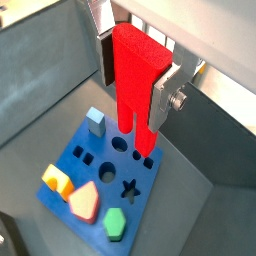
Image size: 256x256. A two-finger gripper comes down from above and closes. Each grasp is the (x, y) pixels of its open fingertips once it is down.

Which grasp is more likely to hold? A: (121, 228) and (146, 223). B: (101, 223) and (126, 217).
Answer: B

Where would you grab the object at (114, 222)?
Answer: [[100, 230], [128, 220]]

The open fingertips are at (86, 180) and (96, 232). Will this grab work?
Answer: Yes

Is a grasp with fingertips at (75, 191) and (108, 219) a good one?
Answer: No

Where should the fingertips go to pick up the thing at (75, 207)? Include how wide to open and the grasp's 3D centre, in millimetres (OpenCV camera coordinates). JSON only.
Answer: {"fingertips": [[73, 223], [103, 190]], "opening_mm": 77, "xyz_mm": [-77, 125, 328]}

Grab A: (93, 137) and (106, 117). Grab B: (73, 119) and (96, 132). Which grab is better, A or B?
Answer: A

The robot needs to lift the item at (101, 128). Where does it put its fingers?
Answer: [[84, 135], [102, 110]]

